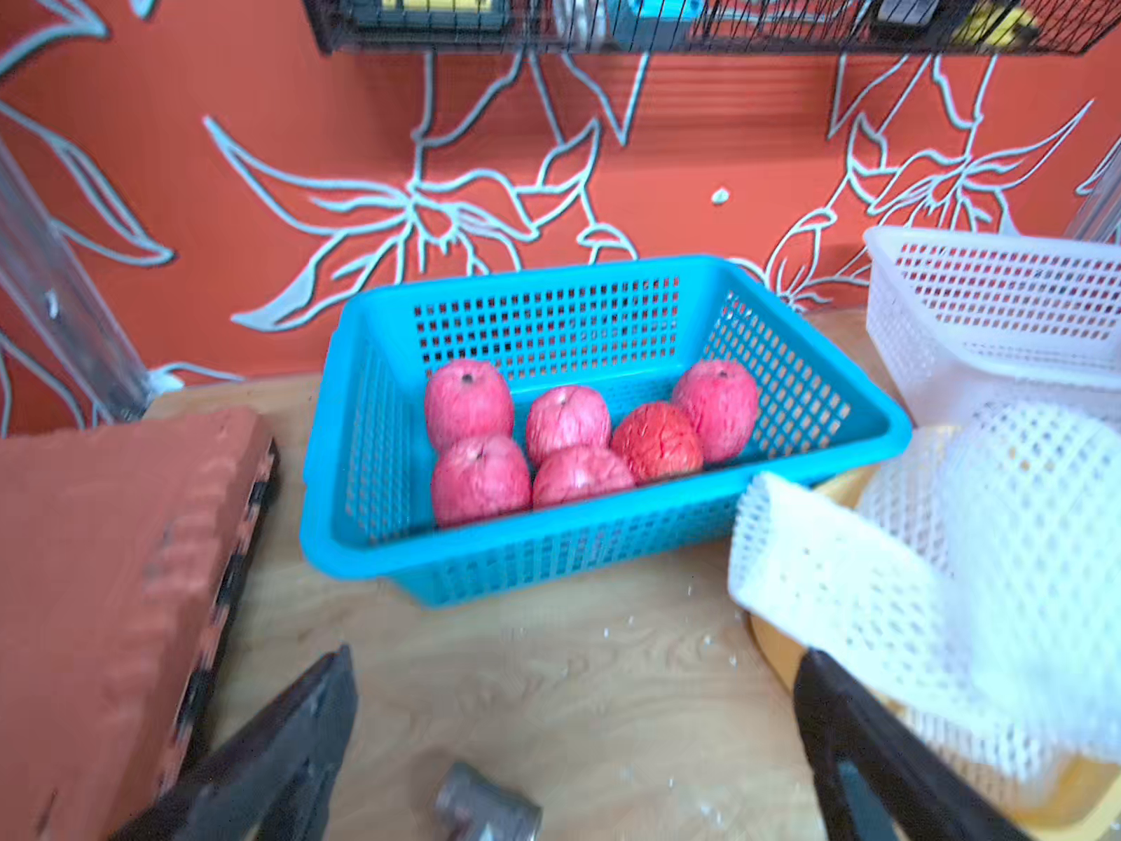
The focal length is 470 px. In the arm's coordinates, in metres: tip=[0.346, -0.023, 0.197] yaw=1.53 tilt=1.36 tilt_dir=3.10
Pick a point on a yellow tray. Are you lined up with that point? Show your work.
Yellow tray: pixel (1096, 786)
Where the gripper would land, going straight down: (574, 838)
Gap right in the picture ≈ 0.206 m
Gap up in the picture ≈ 0.013 m
Picture right, in the arm's axes = (cos(yaw), sin(yaw)) = (cos(1.53), sin(1.53)) = (0.041, 0.999)
Picture up, in the arm's axes = (-sin(yaw), cos(yaw)) = (-0.999, 0.041)
Move = gap right × picture right + gap up × picture up = 0.206 × (0.041, 0.999) + 0.013 × (-0.999, 0.041) = (-0.005, 0.206) m
New position = tip + move = (0.346, -0.023) + (-0.005, 0.206) = (0.341, 0.183) m
Distance to move = √((-0.005)² + 0.206²) = 0.206 m
Lined up (within 0.02 m)? 0.206 ≥ 0.02, so no
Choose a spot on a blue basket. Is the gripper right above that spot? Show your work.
Blue basket: pixel (611, 328)
Where the gripper would land, going straight down: (574, 838)
Gap right in the picture ≈ 0.036 m
Gap up in the picture ≈ 0.359 m
Picture right, in the arm's axes = (cos(yaw), sin(yaw)) = (cos(1.53), sin(1.53)) = (0.041, 0.999)
Picture up, in the arm's axes = (-sin(yaw), cos(yaw)) = (-0.999, 0.041)
Move = gap right × picture right + gap up × picture up = 0.036 × (0.041, 0.999) + 0.359 × (-0.999, 0.041) = (-0.357, 0.051) m
New position = tip + move = (0.346, -0.023) + (-0.357, 0.051) = (-0.011, 0.028) m
Distance to move = √((-0.357)² + 0.051²) = 0.361 m
Lined up (within 0.02 m)? 0.361 ≥ 0.02, so no
